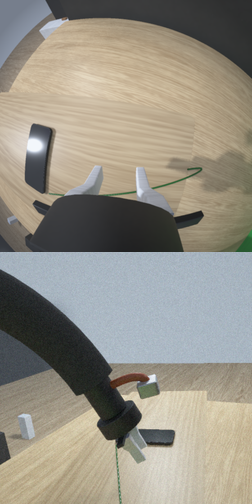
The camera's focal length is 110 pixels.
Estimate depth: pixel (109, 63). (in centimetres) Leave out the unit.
22.2

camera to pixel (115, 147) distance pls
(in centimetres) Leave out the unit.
18.5

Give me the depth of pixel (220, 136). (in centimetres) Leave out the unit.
17.5

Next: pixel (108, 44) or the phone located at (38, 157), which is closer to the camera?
phone located at (38, 157)

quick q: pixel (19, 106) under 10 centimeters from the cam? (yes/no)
no

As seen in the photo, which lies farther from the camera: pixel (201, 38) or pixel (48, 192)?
pixel (201, 38)

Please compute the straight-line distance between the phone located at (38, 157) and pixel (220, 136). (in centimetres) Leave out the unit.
38.0

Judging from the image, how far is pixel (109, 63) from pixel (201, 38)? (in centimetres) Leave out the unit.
32.2

